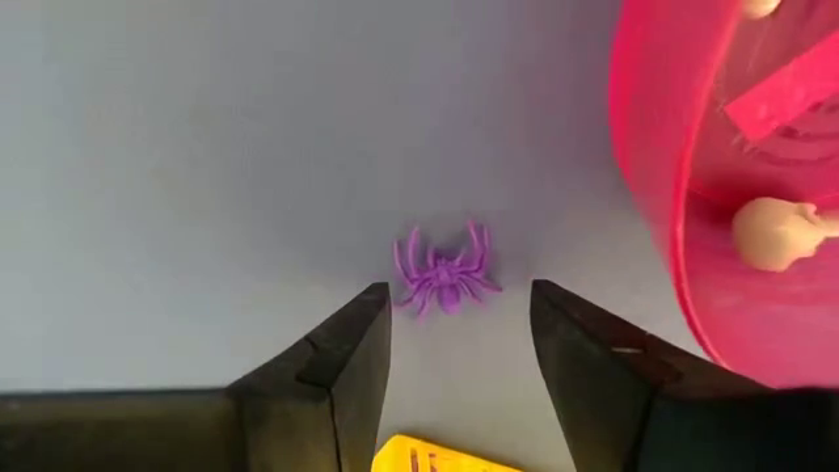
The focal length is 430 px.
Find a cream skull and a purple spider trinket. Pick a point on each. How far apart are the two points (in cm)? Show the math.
Cream skull: pixel (774, 234), depth ≈ 9.3 cm
Purple spider trinket: pixel (446, 278), depth ≈ 11.4 cm
Offset in the image plane ≈ 7.2 cm
Depth offset = 11.4 - 9.3 = 2.1 cm
Straight-line distance = √(offset in the image plane² + depth offset²) = √(7.2² + 2.1²) = 7.5 cm
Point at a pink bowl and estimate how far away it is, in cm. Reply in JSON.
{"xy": [734, 172], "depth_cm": 9.6}
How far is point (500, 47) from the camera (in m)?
0.085
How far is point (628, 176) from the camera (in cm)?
9.7
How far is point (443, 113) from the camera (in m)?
0.091
